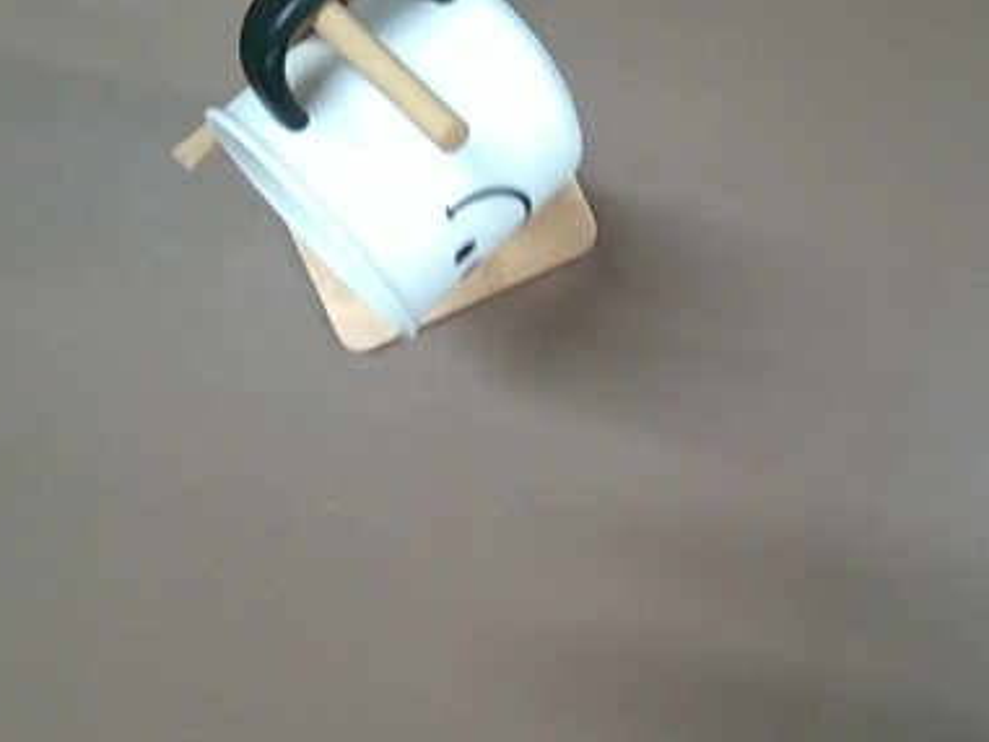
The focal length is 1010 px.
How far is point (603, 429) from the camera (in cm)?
58.6
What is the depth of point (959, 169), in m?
0.57
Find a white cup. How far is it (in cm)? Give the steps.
Pixel: (403, 214)
Opposite edges: (298, 236), (518, 19)
Apparent size = sqrt((518 - 298)^2 + (236 - 19)^2) = 309 px
Real size ≈ 9.4 cm
Depth = focal length * real size / apparent size = 1010 * 9.4 / 309 = 30.7 cm
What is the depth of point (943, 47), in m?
0.57
